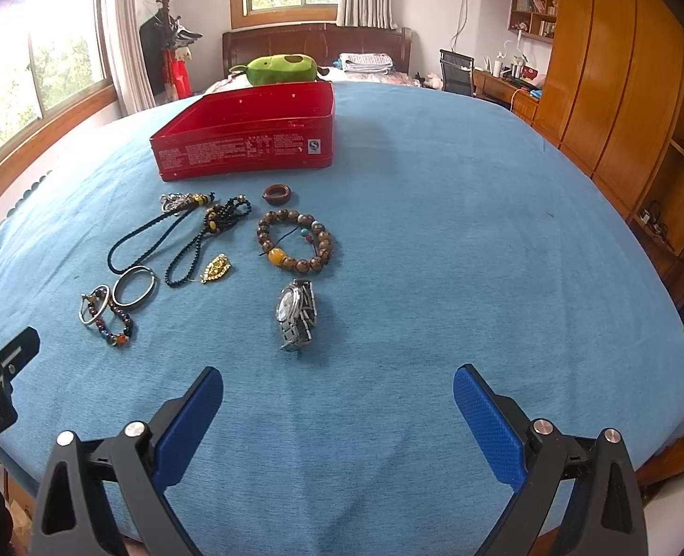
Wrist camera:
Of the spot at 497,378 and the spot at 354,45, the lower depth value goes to the spot at 497,378.
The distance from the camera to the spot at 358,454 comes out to 154 mm.
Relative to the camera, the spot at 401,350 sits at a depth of 200 mm.
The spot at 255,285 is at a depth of 232 mm.
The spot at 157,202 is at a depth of 293 mm.
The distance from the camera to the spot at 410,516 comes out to 126 mm.
